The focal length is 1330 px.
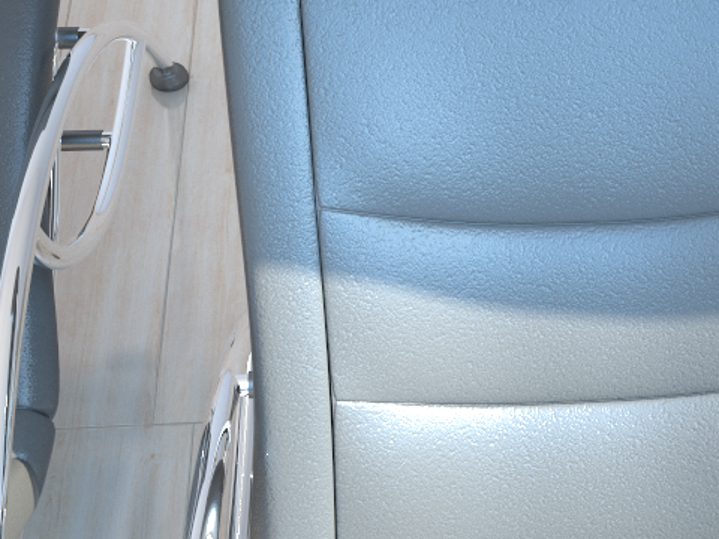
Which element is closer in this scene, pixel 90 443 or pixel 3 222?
pixel 3 222

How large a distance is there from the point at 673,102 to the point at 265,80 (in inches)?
16.2

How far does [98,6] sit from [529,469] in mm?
1666

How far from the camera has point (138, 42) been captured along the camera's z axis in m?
2.22

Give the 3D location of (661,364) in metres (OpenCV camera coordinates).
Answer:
(0.32, 0.10, 1.40)

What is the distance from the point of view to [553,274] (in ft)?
4.50

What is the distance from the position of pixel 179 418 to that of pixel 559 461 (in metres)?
0.86

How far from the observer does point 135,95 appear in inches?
84.7

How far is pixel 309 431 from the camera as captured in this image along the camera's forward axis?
137 centimetres

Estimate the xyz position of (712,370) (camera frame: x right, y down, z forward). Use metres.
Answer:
(0.37, 0.11, 1.39)

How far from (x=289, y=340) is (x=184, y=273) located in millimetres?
995

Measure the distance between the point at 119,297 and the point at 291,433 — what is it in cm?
98

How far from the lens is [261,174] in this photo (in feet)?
4.29

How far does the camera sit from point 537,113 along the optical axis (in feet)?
4.37

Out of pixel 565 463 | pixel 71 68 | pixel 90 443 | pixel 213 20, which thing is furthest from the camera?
pixel 213 20

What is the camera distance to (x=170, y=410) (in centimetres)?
214

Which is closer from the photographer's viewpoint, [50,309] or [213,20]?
[50,309]

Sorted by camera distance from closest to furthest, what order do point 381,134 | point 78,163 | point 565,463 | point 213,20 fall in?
point 381,134 → point 565,463 → point 78,163 → point 213,20

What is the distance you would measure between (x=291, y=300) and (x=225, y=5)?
0.97 ft

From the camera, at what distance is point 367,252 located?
1336mm

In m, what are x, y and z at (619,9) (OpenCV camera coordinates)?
(0.26, -0.26, 1.31)

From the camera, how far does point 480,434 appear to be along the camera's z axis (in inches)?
55.7

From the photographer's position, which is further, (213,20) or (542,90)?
(213,20)
